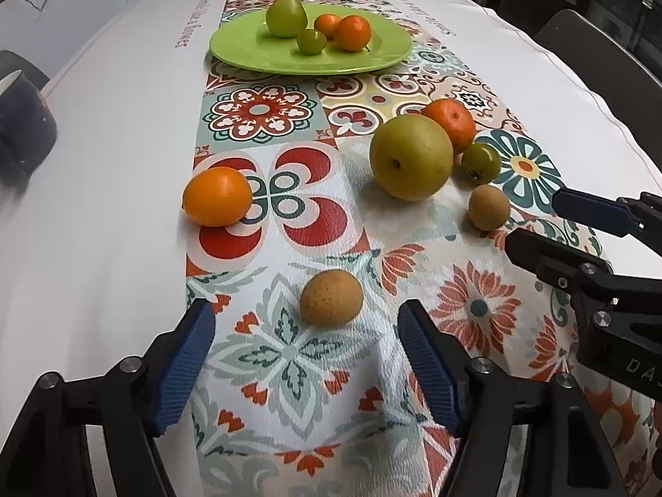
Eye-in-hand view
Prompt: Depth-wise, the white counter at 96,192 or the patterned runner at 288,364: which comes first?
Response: The patterned runner is closer to the camera.

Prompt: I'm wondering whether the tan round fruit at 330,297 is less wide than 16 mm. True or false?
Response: False.

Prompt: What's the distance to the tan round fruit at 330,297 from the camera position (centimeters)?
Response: It's roughly 12.5 cm from the lens.

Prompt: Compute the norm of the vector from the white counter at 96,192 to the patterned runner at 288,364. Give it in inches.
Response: approx 7.1 in

